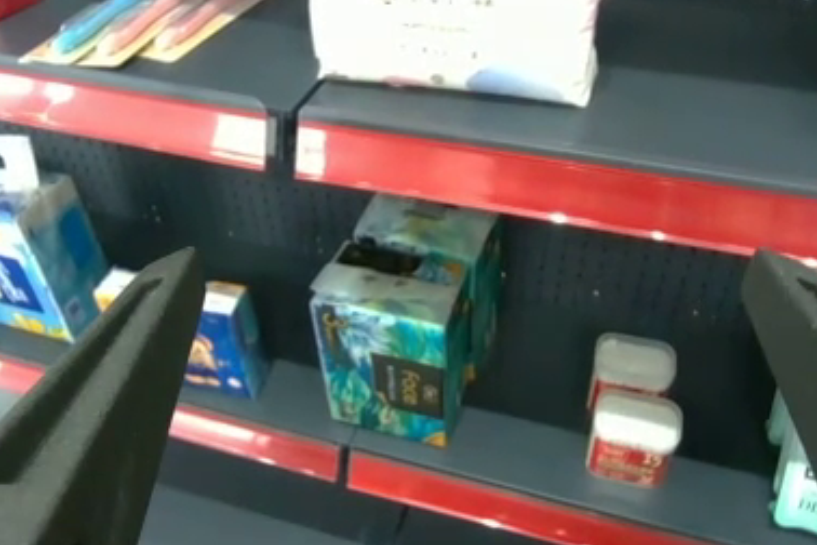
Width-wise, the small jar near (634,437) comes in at 79 mm.
